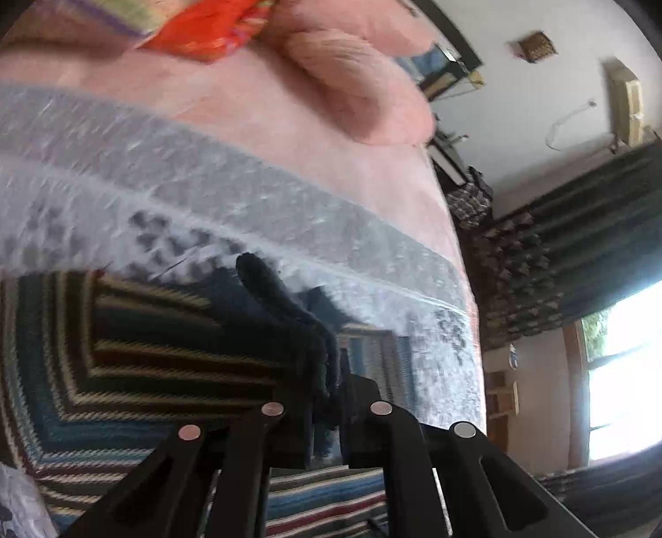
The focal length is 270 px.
If you measured straight from the surface at (165,326) to the surface at (476,105) with a ruler, what would you get?
[A] 99.2 cm [B] 201.9 cm [C] 288.1 cm [D] 141.6 cm
-> B
dist the surface at (421,329) to the surface at (347,341)?
[A] 101.0 cm [B] 23.0 cm [C] 48.2 cm
-> B
What's the depth of the surface at (421,329) in this frame?
[A] 12.6 cm [B] 52.3 cm [C] 106.5 cm [D] 25.6 cm
-> B
How far away does the surface at (503,300) sit from the point where this was shot?
[A] 372.3 cm [B] 200.5 cm
-> B
Depth-wise, the surface at (165,326) or the surface at (347,341): which comes first?
[A] the surface at (165,326) [B] the surface at (347,341)
-> A
